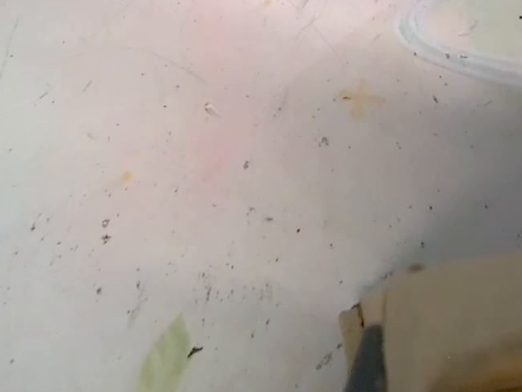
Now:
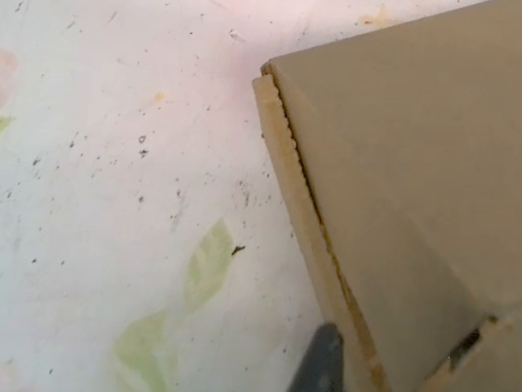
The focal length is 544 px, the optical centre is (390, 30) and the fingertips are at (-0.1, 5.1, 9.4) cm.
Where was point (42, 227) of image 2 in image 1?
out of view
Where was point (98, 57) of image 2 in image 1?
[69, 131]
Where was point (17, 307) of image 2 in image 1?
out of view
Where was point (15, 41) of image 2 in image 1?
out of view
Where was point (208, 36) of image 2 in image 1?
[182, 110]
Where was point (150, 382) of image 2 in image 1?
out of view
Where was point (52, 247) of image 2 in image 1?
[3, 343]
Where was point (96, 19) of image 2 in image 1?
[70, 89]
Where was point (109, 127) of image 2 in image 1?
[73, 208]
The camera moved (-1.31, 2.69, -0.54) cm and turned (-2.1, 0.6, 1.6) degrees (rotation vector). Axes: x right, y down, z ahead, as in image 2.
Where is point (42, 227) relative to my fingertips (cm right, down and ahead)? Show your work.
Same point in image 1: out of view, so can't triangulate
Estimated depth ≈ 21.4 cm
Right of the camera ≈ -13.7 cm
Down from the camera ≈ 7.1 cm
From the fingertips = (right, down, depth) - fingertips = (-13.7, 7.1, 21.4) - (-0.1, 5.1, 9.4) = (-13.6, 2.0, 12.0) cm
Would the fingertips close on that exact spot? no
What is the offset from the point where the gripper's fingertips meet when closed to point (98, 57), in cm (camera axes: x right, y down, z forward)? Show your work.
Same point in image 1: (69, 131)
Lens distortion: small, but non-square pixels can throw off triangulation
Estimated depth ≈ 26.4 cm
Right of the camera = (x - centre x) × depth / focal length = (98 - 390) × 26.4 / 544 = -14.2 cm
Down from the camera = (y - centre y) × depth / focal length = (57 - 30) × 26.4 / 544 = 1.3 cm
From the fingertips = (right, down, depth) - fingertips = (-14.2, 1.3, 26.4) - (-0.1, 5.1, 9.4) = (-14.1, -3.8, 17.0) cm
Would the fingertips close on that exact spot? no
